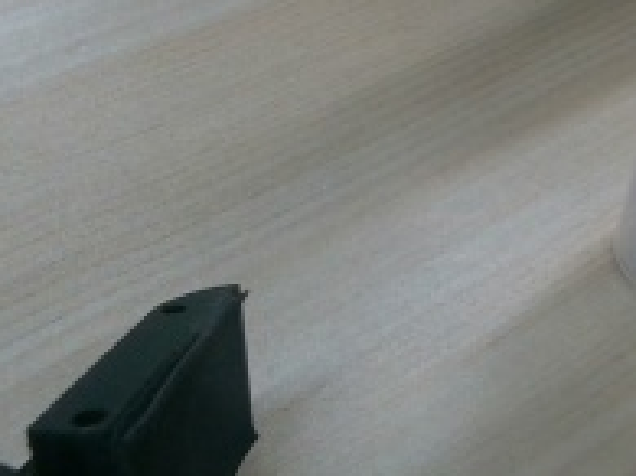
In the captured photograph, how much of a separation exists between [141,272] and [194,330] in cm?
5.0

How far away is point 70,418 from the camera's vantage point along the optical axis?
0.071m

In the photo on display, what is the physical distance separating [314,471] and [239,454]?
1.2 cm

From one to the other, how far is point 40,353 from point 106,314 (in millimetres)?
12

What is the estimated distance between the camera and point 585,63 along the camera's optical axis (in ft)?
0.513

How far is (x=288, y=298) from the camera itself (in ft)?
0.424

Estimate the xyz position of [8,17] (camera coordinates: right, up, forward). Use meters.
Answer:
(-0.063, 0.045, 0.163)

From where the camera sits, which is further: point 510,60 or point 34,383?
point 510,60

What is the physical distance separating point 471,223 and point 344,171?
1.07 inches

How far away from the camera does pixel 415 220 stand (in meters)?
0.136

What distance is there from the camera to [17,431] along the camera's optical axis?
11.9 centimetres

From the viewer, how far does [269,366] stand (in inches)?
4.84

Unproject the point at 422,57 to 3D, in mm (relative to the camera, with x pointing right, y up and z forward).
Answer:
(24, 40, 157)

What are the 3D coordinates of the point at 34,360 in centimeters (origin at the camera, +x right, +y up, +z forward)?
(-4.6, -2.0, 12.5)

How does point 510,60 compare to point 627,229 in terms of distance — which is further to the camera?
point 510,60

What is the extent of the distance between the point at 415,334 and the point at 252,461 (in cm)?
3.5

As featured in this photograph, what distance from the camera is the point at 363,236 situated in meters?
0.135

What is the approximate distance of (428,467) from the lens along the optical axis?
113 mm

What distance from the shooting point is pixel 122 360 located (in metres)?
0.081

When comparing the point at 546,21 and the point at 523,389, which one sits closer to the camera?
the point at 523,389
